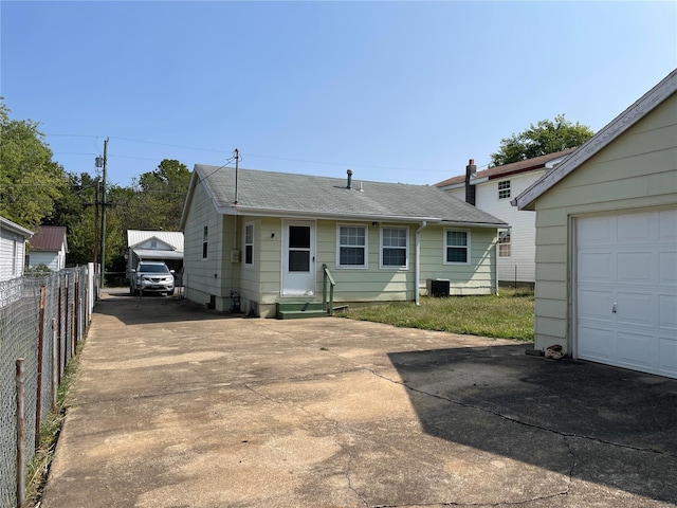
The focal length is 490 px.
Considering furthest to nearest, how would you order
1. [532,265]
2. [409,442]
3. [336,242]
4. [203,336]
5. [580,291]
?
[532,265] → [336,242] → [203,336] → [580,291] → [409,442]

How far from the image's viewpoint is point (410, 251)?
14.7 meters

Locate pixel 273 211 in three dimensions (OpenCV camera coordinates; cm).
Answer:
(-164, -108, 1230)

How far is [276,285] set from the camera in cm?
1280

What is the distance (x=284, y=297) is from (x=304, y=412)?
8.24m

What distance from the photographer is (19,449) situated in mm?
2846

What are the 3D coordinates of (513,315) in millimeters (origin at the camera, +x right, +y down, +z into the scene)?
(4156, 1469, 11555)

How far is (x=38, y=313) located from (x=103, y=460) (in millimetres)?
1336

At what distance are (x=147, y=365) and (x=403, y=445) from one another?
4448mm

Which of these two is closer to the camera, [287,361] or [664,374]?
[664,374]

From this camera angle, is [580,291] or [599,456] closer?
[599,456]

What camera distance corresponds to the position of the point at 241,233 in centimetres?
1451

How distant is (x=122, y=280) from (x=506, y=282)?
1039 inches

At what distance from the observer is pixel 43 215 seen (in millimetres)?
32094

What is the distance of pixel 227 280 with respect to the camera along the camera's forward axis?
14547 millimetres

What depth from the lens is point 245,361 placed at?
717cm

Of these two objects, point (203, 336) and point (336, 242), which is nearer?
point (203, 336)

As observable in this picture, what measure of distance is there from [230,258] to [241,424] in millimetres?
10505

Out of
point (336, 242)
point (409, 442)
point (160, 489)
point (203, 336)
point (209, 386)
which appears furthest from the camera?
point (336, 242)

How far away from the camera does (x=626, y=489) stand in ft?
10.1

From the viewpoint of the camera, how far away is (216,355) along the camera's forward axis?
7.68 metres

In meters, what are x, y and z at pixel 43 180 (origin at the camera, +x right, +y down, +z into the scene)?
(-18.77, -4.68, 31.00)

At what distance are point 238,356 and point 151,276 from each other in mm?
16873
